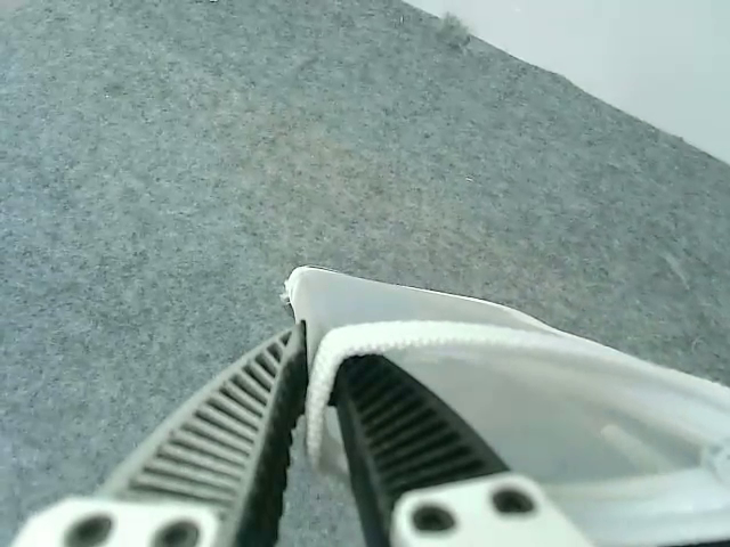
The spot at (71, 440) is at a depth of 0.26 m.
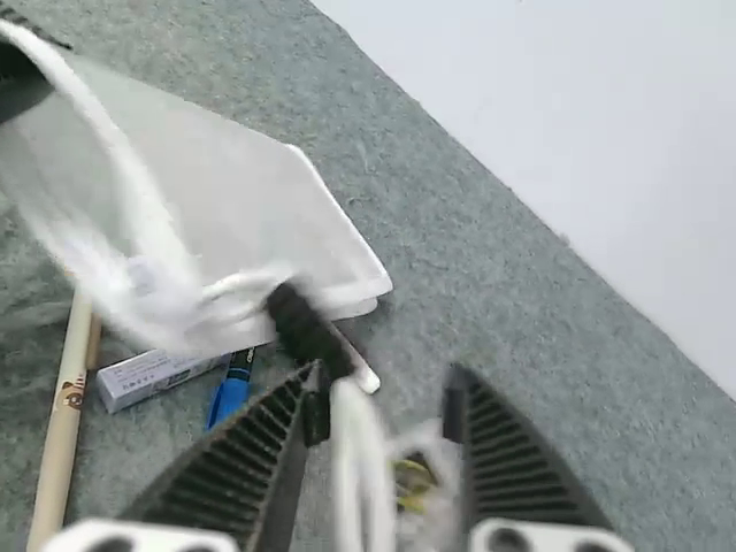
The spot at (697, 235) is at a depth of 0.44 m.
